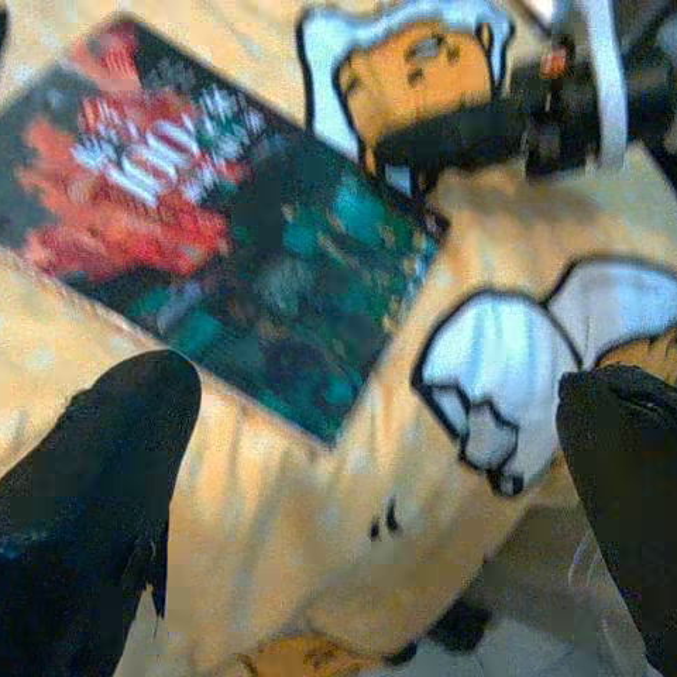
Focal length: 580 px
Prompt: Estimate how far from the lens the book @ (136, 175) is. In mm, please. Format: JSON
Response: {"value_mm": 261}

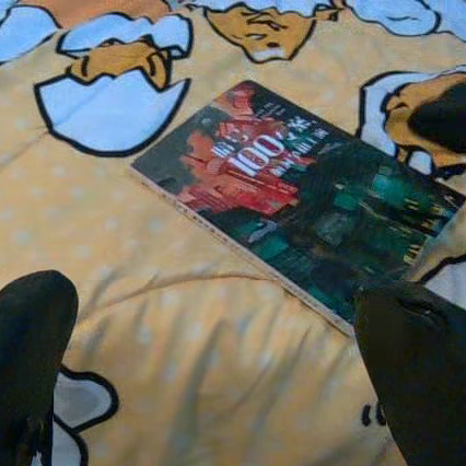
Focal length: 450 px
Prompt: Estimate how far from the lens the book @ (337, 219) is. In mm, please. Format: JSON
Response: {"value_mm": 307}

